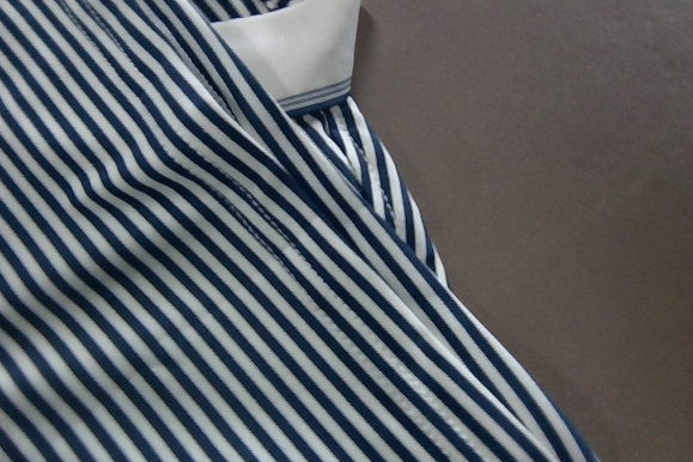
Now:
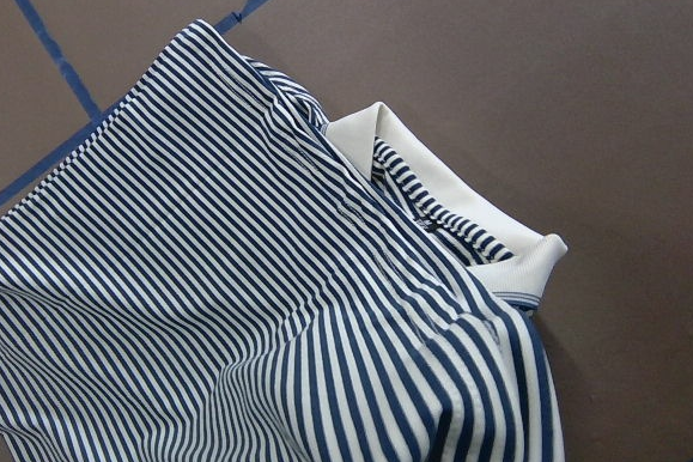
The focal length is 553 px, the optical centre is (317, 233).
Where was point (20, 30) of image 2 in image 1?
out of view
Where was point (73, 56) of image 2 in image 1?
out of view
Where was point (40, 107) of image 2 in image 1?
out of view
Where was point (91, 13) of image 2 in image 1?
out of view
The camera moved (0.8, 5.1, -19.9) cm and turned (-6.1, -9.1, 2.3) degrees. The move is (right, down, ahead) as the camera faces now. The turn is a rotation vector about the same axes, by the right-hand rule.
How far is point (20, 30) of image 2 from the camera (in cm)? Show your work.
Match in image 1: out of view, so can't triangulate
Depth ≈ 43.1 cm
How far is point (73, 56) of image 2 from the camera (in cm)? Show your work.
Match in image 1: out of view, so can't triangulate
Depth ≈ 41.7 cm
